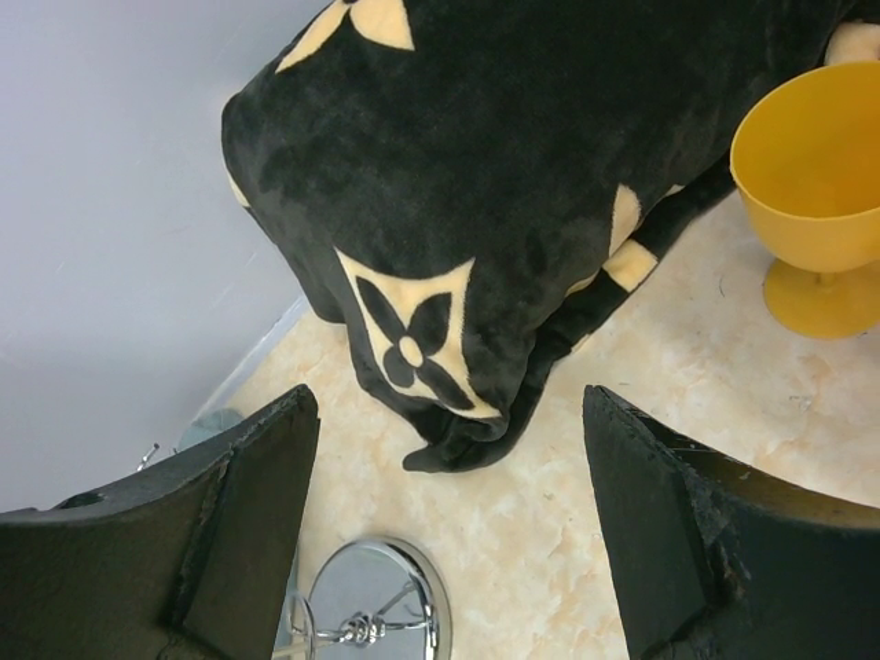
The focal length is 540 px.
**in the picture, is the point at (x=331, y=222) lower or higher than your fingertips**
The point at (x=331, y=222) is higher in the picture.

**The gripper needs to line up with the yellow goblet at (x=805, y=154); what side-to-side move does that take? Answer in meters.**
0.187 meters to the right.

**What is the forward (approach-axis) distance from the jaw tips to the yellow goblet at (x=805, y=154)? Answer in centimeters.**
Close to 17.3 centimeters.

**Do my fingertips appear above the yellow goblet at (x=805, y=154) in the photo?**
No.

